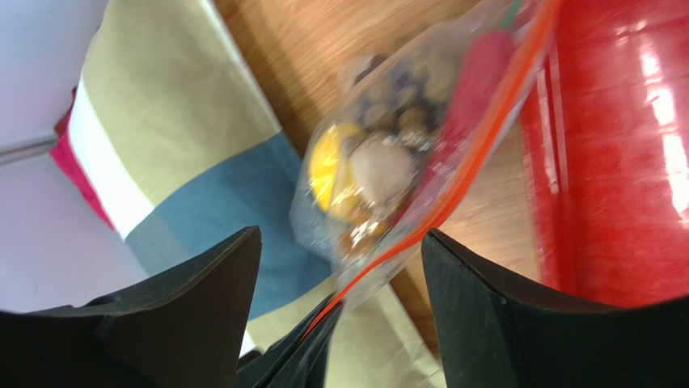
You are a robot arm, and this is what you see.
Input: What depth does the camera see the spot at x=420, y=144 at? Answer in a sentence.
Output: Measured from the camera, the spot at x=420, y=144 is 232 mm away.
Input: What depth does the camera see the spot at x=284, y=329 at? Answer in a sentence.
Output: Measured from the camera, the spot at x=284, y=329 is 378 mm away.
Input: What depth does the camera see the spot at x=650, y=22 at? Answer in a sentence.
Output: Measured from the camera, the spot at x=650, y=22 is 244 mm away.
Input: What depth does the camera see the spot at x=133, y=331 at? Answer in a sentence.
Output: Measured from the camera, the spot at x=133, y=331 is 61 mm away.
